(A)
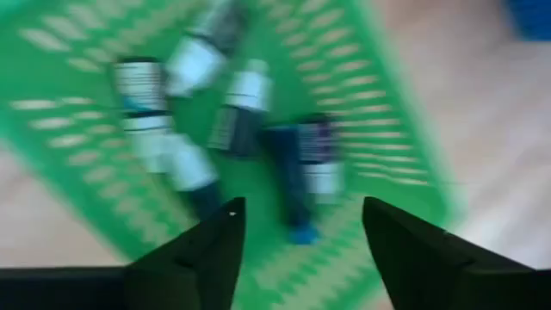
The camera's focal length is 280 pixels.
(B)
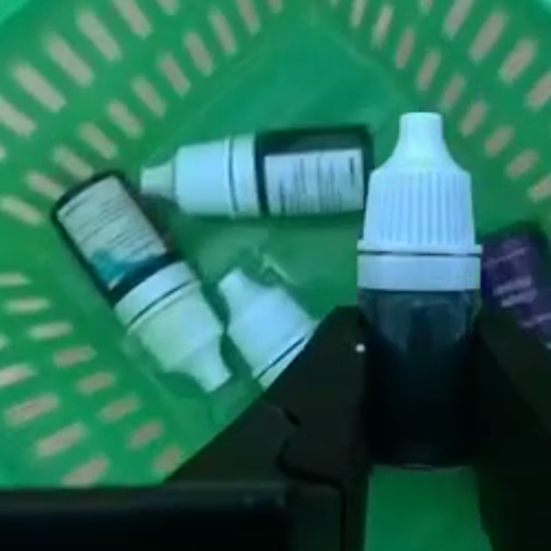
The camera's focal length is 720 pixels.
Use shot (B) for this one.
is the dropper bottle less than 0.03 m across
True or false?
True.
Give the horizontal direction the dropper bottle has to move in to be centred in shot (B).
Left.
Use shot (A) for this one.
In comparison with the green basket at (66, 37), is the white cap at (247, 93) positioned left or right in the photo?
Right.
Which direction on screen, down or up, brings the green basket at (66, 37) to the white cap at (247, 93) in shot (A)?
Down.
